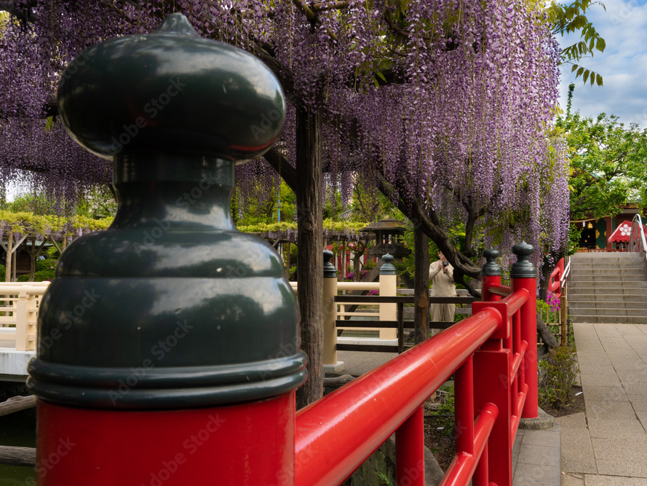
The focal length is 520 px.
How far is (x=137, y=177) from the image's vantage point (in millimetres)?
431

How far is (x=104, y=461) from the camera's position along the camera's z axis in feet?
1.17

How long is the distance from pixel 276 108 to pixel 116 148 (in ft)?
0.45

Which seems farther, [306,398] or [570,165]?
[570,165]

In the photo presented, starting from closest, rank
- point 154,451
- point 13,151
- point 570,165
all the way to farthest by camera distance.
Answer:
point 154,451 → point 13,151 → point 570,165

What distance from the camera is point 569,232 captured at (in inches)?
382

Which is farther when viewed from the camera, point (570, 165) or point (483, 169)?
point (570, 165)

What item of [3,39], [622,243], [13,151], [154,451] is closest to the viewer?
[154,451]

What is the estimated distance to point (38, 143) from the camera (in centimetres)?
607

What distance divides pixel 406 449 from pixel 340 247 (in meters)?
19.8

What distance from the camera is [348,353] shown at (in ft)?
28.9

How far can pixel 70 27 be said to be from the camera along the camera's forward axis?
12.2 ft

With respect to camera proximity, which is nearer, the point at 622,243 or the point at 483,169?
the point at 483,169

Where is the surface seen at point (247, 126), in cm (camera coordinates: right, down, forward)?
(-6, -10, 43)

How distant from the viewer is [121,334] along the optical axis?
0.35 meters

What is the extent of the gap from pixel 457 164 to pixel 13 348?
7.46m

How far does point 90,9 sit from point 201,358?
393 centimetres

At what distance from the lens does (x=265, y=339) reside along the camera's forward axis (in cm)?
39

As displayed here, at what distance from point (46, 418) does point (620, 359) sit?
28.9 feet

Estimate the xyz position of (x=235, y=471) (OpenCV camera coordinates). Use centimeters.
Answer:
(-6, 16, 38)

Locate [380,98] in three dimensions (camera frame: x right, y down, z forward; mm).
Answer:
(491, -1244, 4502)

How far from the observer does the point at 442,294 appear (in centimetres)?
885

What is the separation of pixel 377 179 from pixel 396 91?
983 millimetres
